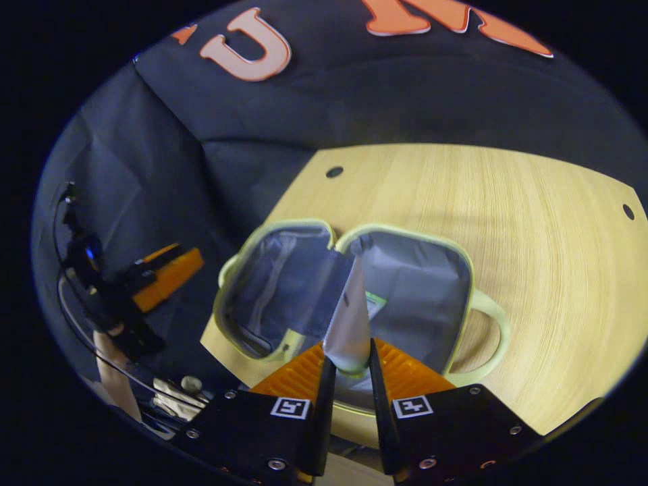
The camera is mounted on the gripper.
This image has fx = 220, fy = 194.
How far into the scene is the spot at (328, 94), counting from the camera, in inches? 16.8
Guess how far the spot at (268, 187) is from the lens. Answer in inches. 35.1
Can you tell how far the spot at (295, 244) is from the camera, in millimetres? 522
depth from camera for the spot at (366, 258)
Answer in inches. 14.9
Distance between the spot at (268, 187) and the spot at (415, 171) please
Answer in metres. 0.625
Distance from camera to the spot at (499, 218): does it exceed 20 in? no
